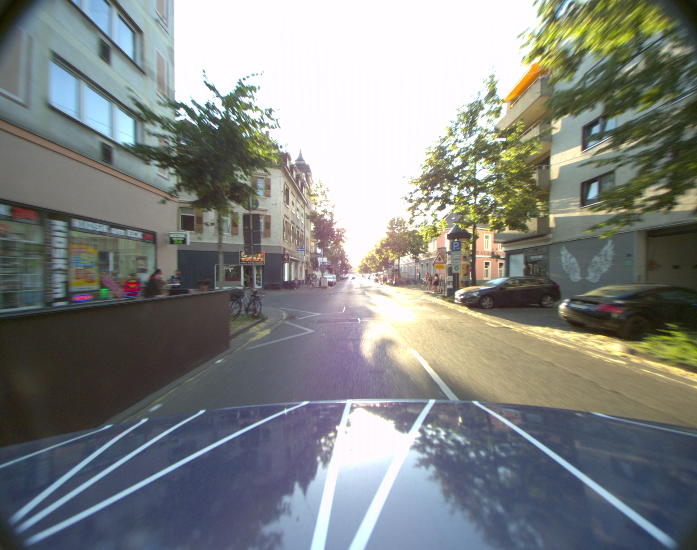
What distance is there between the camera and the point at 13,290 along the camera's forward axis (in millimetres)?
5113

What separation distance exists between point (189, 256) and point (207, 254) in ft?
4.66

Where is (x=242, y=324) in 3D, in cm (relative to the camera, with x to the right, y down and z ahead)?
(-350, 151, 797)

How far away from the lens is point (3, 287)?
16.3ft

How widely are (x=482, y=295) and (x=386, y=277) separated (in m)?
33.1

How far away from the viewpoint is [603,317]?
609 cm

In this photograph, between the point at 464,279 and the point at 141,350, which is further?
the point at 464,279

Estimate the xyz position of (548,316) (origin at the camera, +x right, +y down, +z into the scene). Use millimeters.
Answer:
(8025, 1564, 9887)

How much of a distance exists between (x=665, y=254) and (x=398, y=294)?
13.5 meters

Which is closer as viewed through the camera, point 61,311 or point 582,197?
point 61,311

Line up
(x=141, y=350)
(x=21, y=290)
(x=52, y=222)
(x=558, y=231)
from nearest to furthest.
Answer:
(x=141, y=350) → (x=21, y=290) → (x=52, y=222) → (x=558, y=231)

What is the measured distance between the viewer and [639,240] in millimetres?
10519

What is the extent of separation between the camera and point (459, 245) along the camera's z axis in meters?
13.8

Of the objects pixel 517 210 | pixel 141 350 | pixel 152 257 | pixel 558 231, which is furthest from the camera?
pixel 558 231

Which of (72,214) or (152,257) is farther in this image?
(152,257)

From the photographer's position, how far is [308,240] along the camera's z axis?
1586 inches

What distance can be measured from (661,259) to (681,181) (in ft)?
27.0

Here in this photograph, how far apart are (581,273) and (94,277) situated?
20401 millimetres

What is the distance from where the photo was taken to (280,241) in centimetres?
2384

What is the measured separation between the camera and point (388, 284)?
36840mm

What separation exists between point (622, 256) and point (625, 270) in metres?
0.67

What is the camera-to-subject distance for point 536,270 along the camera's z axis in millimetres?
42657

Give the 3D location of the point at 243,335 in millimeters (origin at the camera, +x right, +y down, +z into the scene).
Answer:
(-2832, 1528, 6505)
